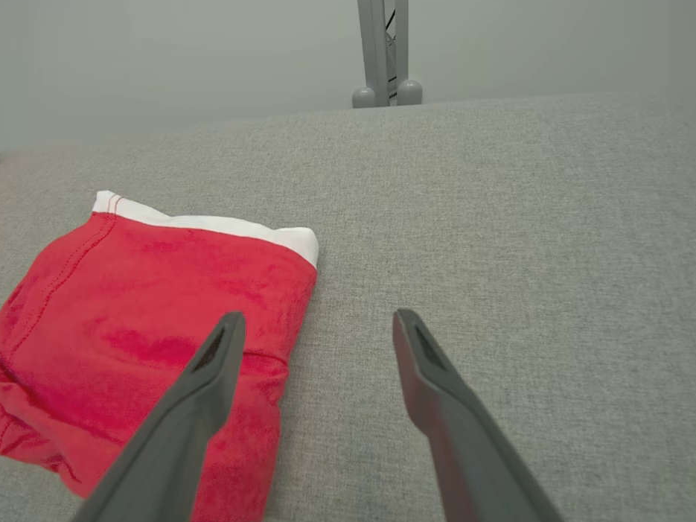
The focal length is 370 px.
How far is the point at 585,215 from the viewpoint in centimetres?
23.4

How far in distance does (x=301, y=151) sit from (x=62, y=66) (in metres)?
0.623

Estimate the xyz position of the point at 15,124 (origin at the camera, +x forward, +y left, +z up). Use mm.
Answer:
(743, 726, 301)

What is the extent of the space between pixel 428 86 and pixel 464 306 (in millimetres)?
515

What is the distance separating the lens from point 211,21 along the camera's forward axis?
557 millimetres

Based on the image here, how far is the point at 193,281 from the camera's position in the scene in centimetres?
19.0

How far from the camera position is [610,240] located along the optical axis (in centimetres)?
22.0

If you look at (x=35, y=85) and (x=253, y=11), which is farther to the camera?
(x=35, y=85)

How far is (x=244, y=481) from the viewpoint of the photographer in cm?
13.8

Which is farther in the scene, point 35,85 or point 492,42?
point 35,85

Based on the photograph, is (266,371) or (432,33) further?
(432,33)

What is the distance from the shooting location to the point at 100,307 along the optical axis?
17.2 centimetres

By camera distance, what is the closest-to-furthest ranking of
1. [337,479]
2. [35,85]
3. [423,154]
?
1. [337,479]
2. [423,154]
3. [35,85]

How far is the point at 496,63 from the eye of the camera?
1.883 feet

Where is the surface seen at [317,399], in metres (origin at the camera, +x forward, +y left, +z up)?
(0.179, 0.015, -0.069)

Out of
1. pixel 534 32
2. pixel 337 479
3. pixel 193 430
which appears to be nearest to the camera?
pixel 193 430

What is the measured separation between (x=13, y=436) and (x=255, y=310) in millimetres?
125

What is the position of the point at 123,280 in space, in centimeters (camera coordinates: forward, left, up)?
(18.7, 12.1, -1.0)

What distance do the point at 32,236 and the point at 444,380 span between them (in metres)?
0.363

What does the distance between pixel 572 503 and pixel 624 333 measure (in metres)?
0.085

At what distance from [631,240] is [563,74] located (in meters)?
0.464

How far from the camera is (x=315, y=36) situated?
1.850 ft

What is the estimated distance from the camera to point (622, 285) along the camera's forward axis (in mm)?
201
